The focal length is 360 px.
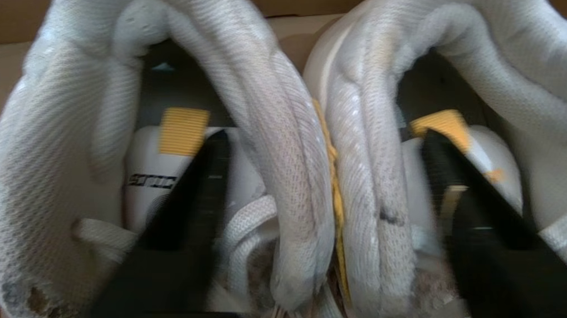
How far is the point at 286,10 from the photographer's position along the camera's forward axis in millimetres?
203

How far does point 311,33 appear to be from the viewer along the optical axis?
195 mm

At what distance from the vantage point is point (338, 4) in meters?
0.202

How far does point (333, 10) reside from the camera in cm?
20.3
